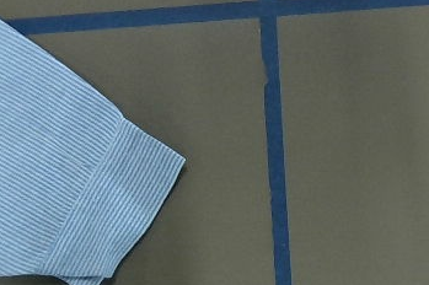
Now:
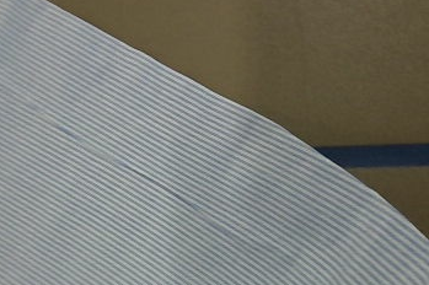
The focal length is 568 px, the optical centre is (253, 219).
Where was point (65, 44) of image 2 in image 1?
out of view
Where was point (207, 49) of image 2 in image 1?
out of view
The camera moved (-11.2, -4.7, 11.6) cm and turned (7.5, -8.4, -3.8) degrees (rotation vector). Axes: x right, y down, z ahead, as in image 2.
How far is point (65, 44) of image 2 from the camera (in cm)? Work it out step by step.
Same point in image 1: out of view, so can't triangulate
Estimated depth ≈ 27.9 cm
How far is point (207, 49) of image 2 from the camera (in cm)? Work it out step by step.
Same point in image 1: out of view, so can't triangulate
Estimated depth ≈ 26.7 cm
